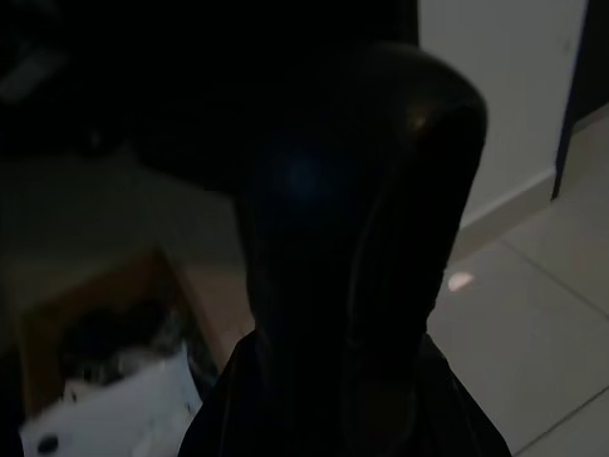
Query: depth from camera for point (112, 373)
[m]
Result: about 0.872 metres
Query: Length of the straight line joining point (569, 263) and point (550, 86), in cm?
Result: about 32.7 centimetres
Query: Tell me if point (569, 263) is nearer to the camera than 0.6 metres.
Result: nope
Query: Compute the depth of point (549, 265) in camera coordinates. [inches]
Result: about 38.5 inches
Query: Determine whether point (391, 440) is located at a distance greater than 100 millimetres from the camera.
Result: nope
